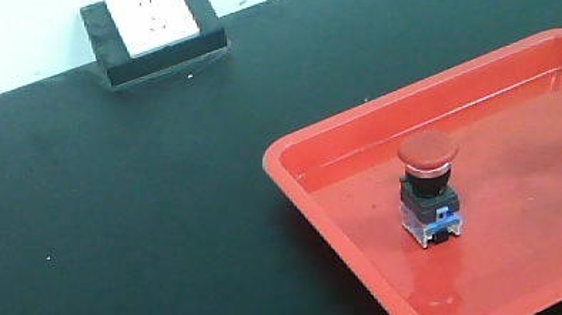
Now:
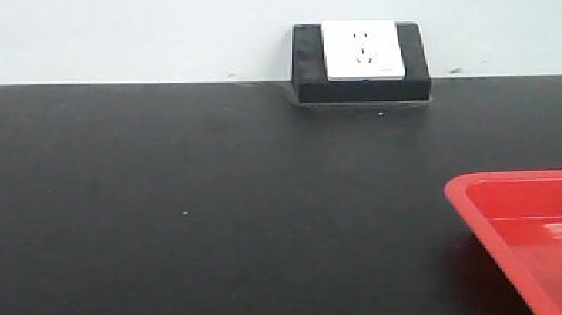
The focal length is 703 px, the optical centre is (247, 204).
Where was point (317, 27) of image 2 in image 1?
[102, 5]
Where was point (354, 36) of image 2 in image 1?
[140, 5]
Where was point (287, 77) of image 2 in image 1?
[92, 59]
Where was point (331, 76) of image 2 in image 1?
[133, 53]
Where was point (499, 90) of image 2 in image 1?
[286, 13]
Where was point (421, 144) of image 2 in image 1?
[233, 102]
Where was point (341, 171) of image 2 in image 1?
[173, 158]
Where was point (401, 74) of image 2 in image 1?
[195, 32]
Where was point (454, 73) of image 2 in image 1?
[242, 4]
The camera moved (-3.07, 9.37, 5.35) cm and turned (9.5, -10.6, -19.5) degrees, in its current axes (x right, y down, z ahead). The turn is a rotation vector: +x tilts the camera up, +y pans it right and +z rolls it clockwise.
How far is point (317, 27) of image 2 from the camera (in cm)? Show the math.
In image 1: (102, 5)
Lens distortion: small
Corrected for the turn = (102, 5) rotated by (-9.5, 10.6, 19.5) degrees = (286, 113)
Parallax in y = 113 − 27 = 86 px
Pixels from centre = 113 − 204 = -91 px
Depth = (focal length × move down − pixels from centre × move ahead) ÷ parallax = (703 × 9.37 − (-91) × 5.35) ÷ 86 = (6587.11 − (-486.85)) ÷ 86 = 7073.96 ÷ 86 = 82.3 cm
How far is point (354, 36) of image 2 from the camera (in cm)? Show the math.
In image 1: (140, 5)
Lens distortion: small
Corrected for the turn = (140, 5) rotated by (-9.5, 10.6, 19.5) degrees = (321, 123)
Parallax in y = 123 − 36 = 87 px
Pixels from centre = 123 − 204 = -81 px
Depth = (focal length × move down − pixels from centre × move ahead) ÷ parallax = (703 × 9.37 − (-81) × 5.35) ÷ 87 = (6587.11 − (-433.35)) ÷ 87 = 7020.46 ÷ 87 = 80.7 cm
